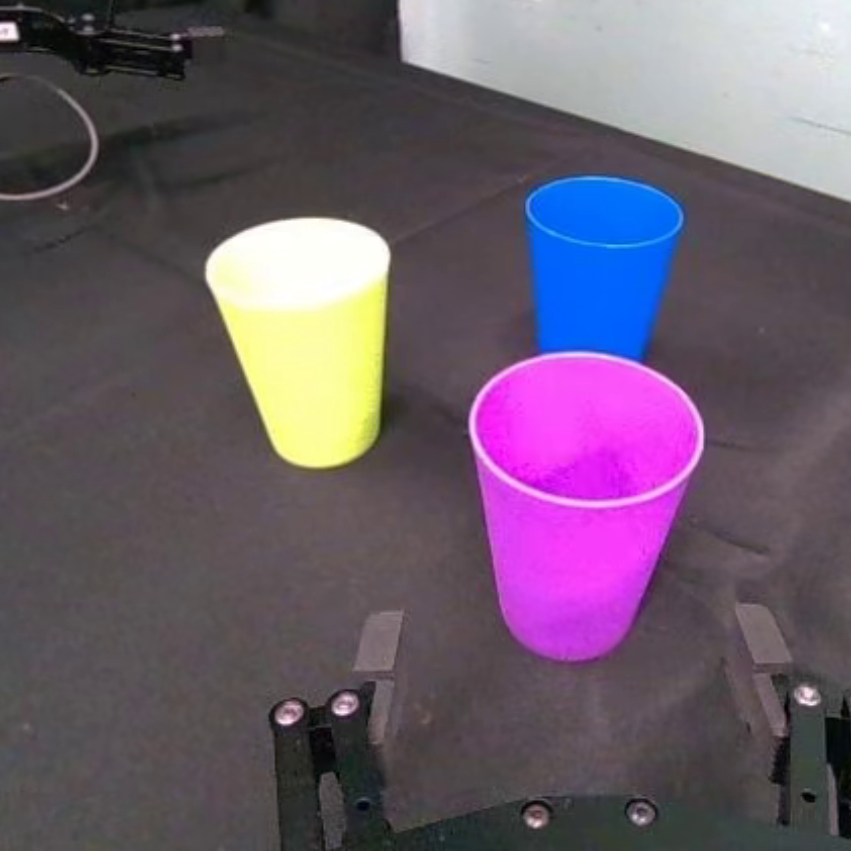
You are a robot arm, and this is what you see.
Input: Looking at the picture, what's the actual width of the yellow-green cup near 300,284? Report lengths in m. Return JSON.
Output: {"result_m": 0.052}
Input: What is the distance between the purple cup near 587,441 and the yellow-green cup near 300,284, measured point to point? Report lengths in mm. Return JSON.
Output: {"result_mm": 134}
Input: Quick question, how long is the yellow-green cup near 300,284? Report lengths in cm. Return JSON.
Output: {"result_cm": 9.5}
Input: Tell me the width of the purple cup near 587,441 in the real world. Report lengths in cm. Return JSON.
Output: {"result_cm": 5.5}
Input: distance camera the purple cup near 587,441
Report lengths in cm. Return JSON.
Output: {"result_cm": 25.8}
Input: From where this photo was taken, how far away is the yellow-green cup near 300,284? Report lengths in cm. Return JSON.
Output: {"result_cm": 31.3}
